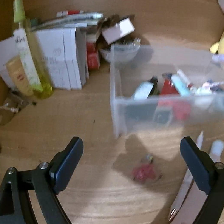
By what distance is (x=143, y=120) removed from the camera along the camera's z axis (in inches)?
6.68

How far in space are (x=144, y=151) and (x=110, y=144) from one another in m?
0.050

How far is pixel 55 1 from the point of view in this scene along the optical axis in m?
0.244

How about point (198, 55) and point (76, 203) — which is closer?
point (76, 203)

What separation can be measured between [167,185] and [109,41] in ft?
0.992

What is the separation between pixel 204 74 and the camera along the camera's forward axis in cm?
28.2

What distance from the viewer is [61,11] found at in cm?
26.9

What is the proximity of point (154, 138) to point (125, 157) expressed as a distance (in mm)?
53

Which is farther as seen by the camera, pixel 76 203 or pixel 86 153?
pixel 86 153

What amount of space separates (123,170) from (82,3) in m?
0.389

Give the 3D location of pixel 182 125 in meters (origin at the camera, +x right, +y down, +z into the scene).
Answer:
(0.114, 0.024, 0.194)

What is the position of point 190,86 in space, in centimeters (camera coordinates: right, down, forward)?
(15.3, -5.0, 22.4)

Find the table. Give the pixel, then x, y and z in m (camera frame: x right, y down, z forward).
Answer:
(93, 195), at (-0.027, 0.106, 0.143)

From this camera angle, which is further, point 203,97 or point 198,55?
point 198,55

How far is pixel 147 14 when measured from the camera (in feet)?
0.930

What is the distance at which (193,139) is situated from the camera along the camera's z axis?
179 mm

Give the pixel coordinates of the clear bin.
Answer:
(175,112)

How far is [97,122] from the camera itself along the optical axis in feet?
0.720

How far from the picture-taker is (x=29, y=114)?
0.241 meters
